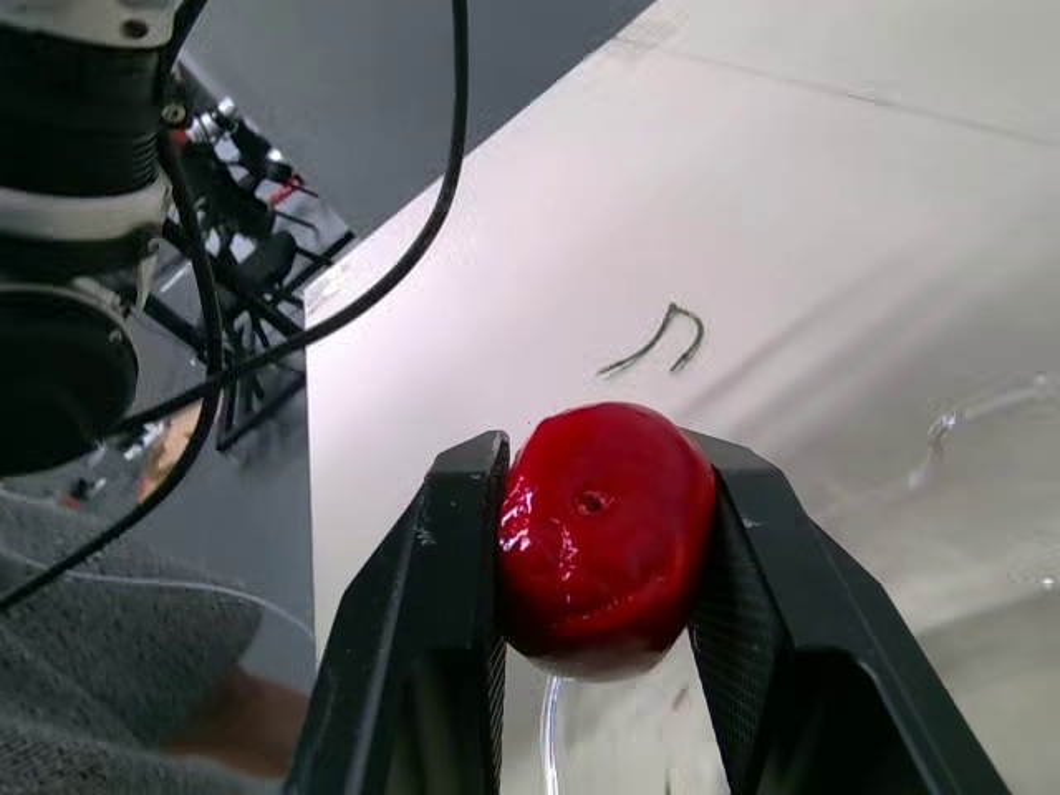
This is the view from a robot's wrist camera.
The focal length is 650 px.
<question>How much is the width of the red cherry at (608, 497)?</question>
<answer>2.2 cm.</answer>
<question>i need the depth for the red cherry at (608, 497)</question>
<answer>7.1 cm.</answer>
